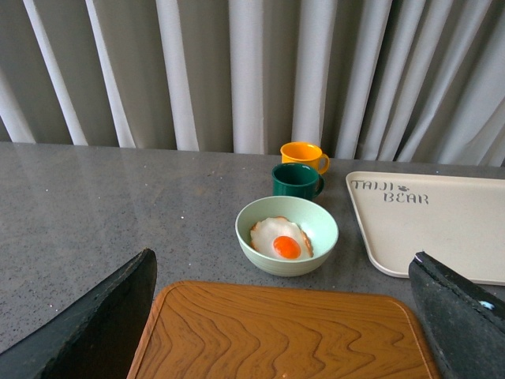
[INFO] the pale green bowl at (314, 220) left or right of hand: right
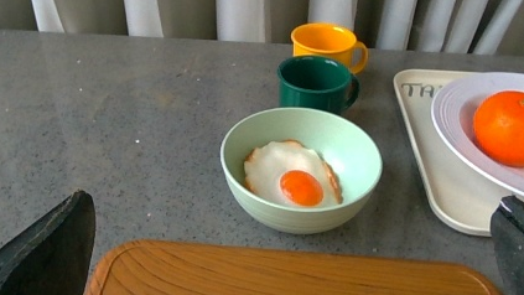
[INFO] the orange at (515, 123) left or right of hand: right
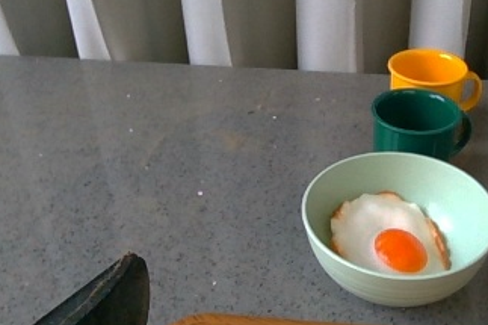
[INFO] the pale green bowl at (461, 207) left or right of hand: right
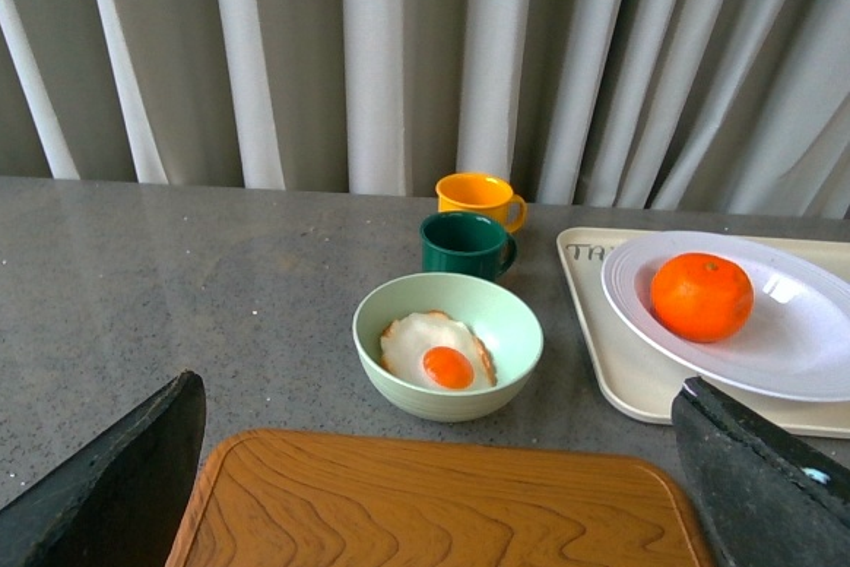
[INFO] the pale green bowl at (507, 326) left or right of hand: right
